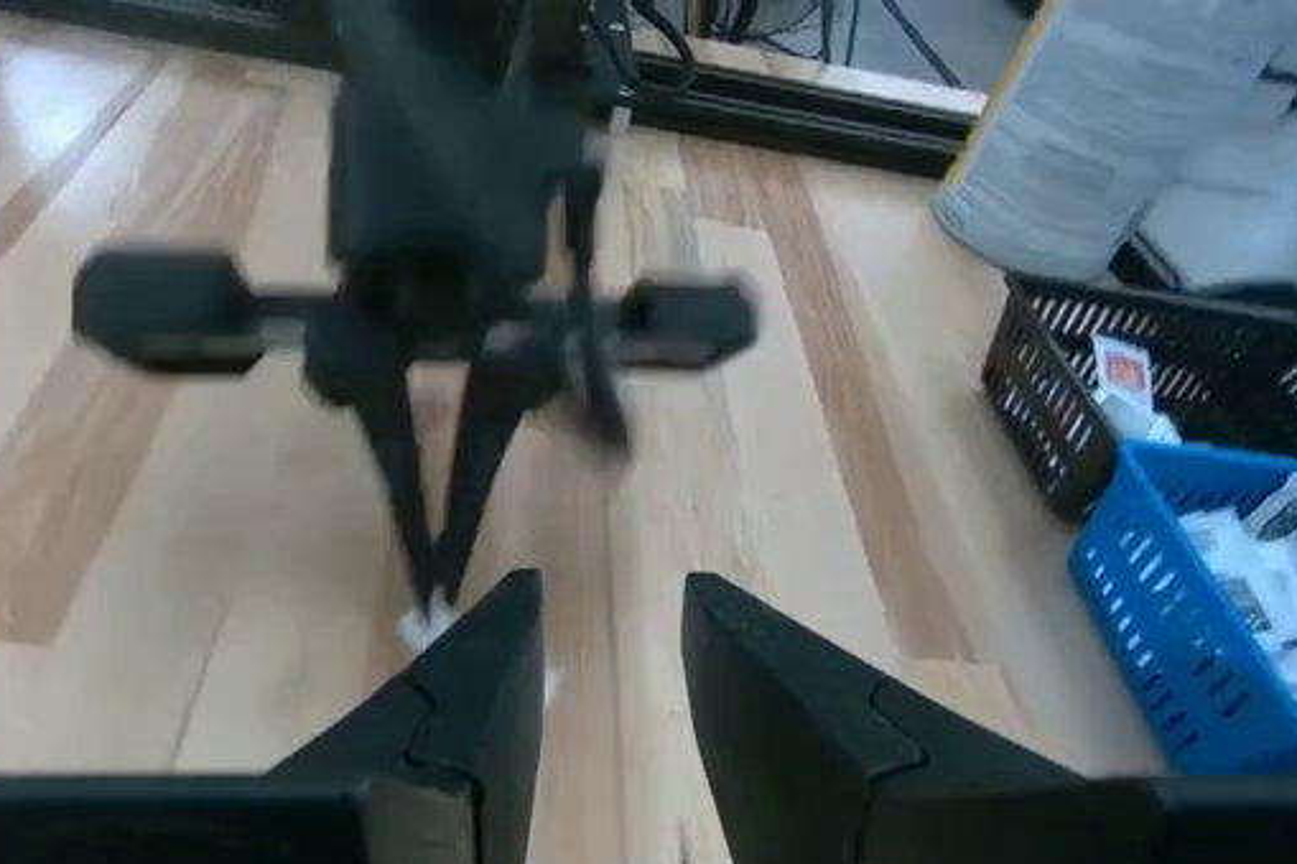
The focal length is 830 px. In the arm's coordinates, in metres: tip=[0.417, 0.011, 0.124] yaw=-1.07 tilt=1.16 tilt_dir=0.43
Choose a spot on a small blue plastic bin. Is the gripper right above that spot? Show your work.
Small blue plastic bin: pixel (1229, 722)
Spot straight below the gripper: below the picture
Gap right in the picture ≈ 0.212 m
Gap up in the picture ≈ 0.053 m
Picture right, in the arm's axes = (cos(yaw), sin(yaw)) = (cos(-1.07), sin(-1.07)) = (0.480, -0.877)
Picture up, in the arm's axes = (-sin(yaw), cos(yaw)) = (0.877, 0.480)
Move = gap right · picture right + gap up · picture up = 0.212 · (0.480, -0.877) + 0.053 · (0.877, 0.480) = (0.148, -0.160) m
Target = tip + move = (0.417, 0.011) + (0.148, -0.160) = (0.565, -0.149) m
Distance to move = √(0.148² + (-0.160)²) = 0.218 m
Lined up (within 0.02 m)? 0.218 ≥ 0.02, so no
